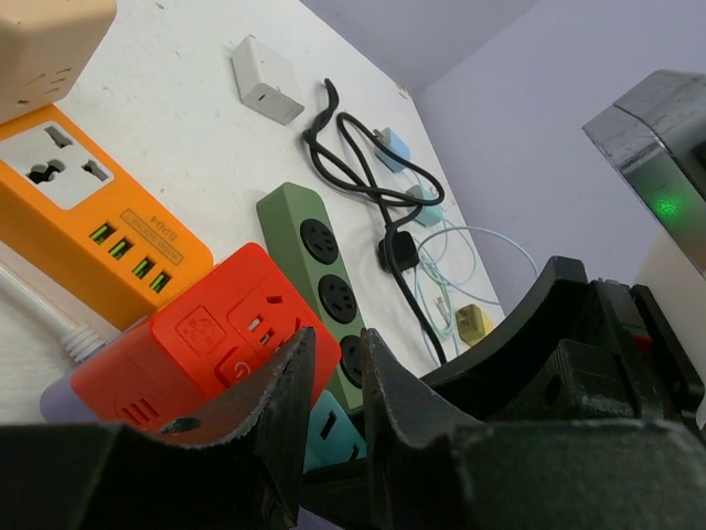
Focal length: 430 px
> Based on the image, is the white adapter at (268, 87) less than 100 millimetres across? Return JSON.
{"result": true}
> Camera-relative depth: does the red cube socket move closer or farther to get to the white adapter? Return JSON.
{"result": "farther"}
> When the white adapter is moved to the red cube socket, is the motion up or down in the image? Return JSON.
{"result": "down"}
